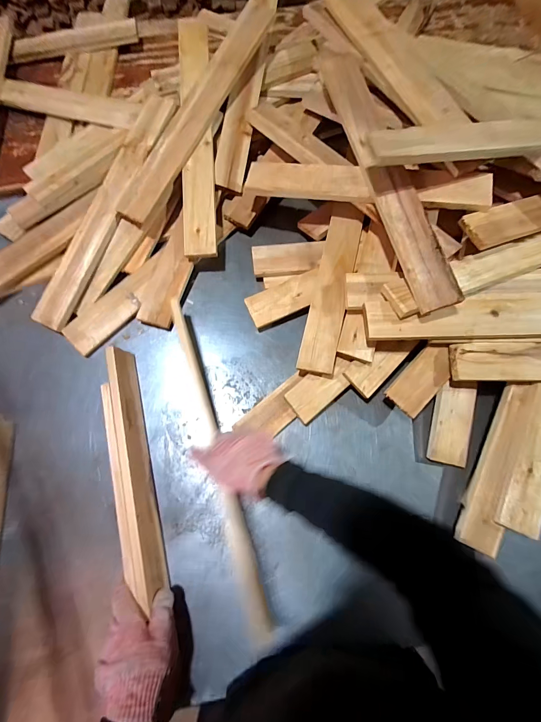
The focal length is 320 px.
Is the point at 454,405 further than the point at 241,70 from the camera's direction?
No

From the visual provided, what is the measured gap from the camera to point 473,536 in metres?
0.473

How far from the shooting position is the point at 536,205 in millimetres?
521

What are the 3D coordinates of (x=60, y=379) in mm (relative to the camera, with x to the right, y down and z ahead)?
(-373, 33, 567)

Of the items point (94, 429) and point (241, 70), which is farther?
point (241, 70)

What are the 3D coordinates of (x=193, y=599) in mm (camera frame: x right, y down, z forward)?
(-114, 354, 475)

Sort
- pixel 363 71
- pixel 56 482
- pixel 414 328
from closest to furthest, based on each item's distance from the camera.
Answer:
pixel 414 328 → pixel 56 482 → pixel 363 71

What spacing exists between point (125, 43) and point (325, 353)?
0.910 m

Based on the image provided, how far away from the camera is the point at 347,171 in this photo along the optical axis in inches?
21.31

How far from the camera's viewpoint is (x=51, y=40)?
75.6 centimetres

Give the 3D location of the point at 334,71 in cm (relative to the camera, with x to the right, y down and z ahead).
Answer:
(11.3, -50.7, 56.1)

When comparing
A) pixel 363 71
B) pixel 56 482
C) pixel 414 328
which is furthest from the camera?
pixel 363 71

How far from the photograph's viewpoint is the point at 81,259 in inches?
23.29

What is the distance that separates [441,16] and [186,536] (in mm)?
1399

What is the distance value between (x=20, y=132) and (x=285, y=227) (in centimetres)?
62.8

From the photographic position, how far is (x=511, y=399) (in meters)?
0.512

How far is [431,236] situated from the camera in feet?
1.570

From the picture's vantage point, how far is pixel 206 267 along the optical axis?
646mm

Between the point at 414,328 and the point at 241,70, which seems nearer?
the point at 414,328

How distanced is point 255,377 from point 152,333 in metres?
0.213

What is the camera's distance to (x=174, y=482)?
526mm

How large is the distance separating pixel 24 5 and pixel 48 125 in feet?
4.477

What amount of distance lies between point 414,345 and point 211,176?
0.486 m
